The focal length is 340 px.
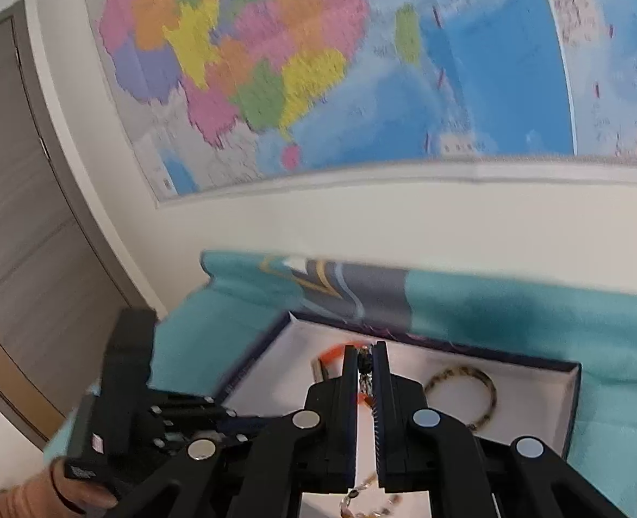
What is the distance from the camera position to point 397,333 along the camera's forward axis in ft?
0.913

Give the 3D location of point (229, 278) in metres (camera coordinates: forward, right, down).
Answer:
(0.574, -0.158, 0.034)

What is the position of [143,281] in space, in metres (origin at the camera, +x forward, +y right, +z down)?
(1.383, -0.809, 0.094)

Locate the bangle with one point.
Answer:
(462, 396)

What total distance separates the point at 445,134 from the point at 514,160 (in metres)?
0.057

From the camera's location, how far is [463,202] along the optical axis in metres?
0.256

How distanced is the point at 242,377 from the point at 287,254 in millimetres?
197

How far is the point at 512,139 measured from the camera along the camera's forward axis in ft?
0.650

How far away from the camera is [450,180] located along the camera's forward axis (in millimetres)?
253

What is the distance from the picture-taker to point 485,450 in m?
0.063

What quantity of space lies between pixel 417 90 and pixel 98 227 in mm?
1430

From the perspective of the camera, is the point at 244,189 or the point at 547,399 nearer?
the point at 547,399

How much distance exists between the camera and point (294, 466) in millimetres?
62

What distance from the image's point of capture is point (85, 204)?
115.8cm

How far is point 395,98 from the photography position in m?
0.239

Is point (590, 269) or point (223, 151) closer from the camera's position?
point (590, 269)

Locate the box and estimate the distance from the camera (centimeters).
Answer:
(549, 396), 19.0 centimeters

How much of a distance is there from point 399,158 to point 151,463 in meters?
0.295

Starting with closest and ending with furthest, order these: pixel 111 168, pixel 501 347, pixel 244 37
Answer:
1. pixel 501 347
2. pixel 244 37
3. pixel 111 168
